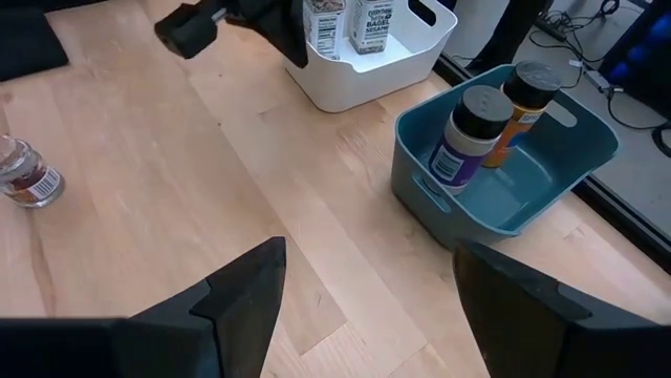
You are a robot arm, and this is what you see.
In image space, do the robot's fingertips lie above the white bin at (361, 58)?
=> No.
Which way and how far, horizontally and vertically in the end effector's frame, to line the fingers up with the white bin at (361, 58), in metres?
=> 0.020 metres right / 0.062 metres up.
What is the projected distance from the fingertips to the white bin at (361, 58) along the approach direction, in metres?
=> 0.414 metres.
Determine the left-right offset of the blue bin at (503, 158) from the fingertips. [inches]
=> 6.8 inches right.
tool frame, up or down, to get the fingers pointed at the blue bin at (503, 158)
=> Down.
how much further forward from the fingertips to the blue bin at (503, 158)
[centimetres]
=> 26.8 centimetres.
